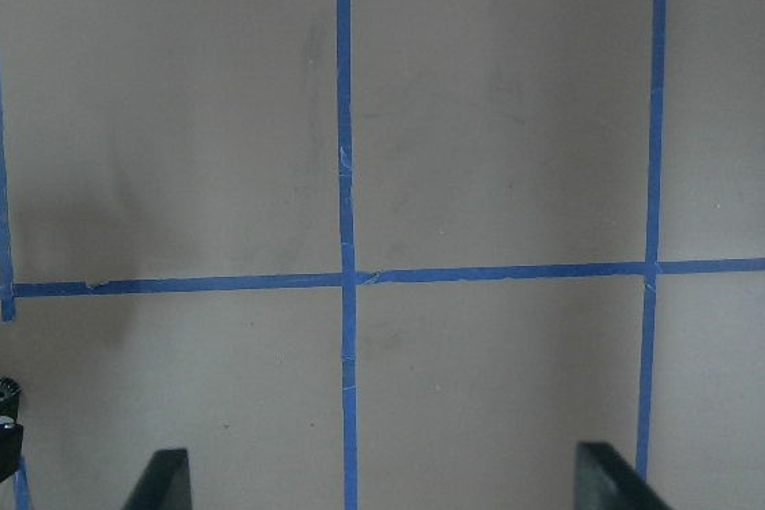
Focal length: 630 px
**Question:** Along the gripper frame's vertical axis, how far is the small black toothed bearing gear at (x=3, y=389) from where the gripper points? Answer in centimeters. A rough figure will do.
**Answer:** 9 down

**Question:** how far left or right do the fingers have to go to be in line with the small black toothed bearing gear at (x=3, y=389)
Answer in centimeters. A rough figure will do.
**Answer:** 25 left

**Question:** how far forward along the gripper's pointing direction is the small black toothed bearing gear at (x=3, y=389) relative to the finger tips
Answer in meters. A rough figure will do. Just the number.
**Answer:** 0.29

